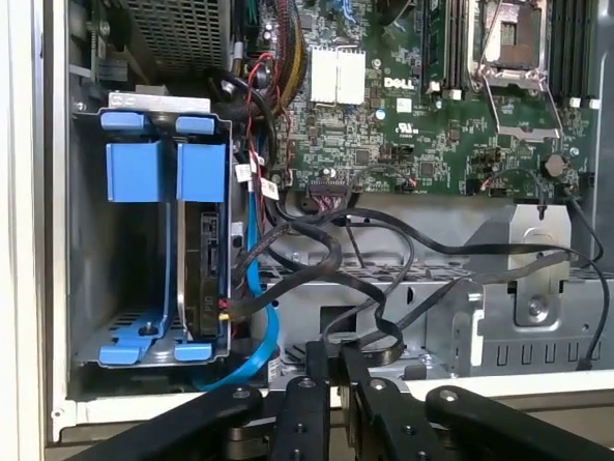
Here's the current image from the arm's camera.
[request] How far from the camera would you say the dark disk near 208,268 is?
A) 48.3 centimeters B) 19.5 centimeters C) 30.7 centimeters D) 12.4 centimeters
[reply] B
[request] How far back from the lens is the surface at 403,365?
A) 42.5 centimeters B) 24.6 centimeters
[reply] B
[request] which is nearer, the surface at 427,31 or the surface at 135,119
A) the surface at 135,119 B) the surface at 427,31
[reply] A
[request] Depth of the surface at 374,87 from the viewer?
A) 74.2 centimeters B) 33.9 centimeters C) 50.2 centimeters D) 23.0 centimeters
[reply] B
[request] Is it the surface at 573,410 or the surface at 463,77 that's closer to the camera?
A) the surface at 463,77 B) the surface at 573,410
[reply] B
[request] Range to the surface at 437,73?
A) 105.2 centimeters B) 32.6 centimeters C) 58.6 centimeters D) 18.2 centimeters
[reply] B
